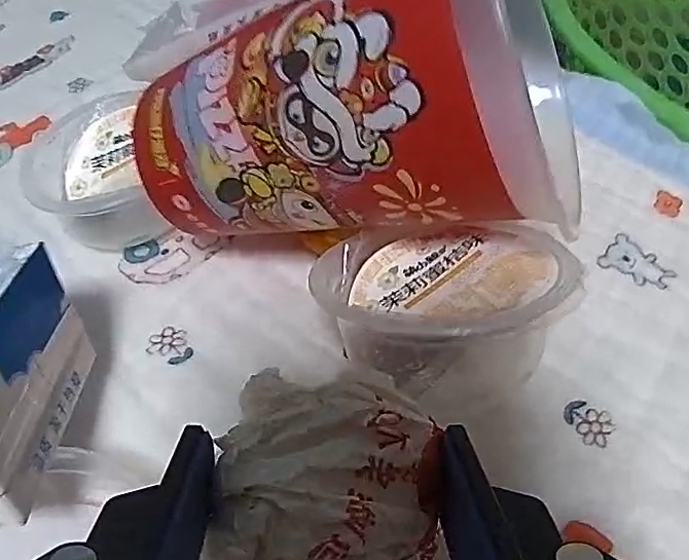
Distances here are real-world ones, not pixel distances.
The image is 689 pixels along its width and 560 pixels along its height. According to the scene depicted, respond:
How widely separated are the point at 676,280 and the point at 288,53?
0.148 metres

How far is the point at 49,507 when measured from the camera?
156mm

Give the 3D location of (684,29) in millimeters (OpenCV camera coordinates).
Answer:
(263, -192, 410)

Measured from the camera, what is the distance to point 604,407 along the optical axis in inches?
6.65

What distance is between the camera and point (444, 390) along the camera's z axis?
0.576ft

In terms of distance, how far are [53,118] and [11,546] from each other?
0.209 meters

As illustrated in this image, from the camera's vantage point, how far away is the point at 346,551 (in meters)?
0.102

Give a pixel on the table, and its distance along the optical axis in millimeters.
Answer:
(682,510), 146 millimeters

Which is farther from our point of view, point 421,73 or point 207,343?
point 207,343

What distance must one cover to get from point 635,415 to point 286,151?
121 millimetres

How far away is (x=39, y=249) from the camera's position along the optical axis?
0.152 metres

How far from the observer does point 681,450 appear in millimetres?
158

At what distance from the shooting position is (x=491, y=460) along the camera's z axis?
0.529 ft

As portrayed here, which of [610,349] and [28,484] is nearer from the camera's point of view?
[28,484]

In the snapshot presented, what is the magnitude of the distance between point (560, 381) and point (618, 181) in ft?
0.318

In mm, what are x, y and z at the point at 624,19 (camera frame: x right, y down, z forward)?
(206, -190, 404)

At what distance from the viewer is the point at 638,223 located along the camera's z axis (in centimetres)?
21.5

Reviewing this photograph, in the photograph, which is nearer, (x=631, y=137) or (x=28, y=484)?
(x=28, y=484)
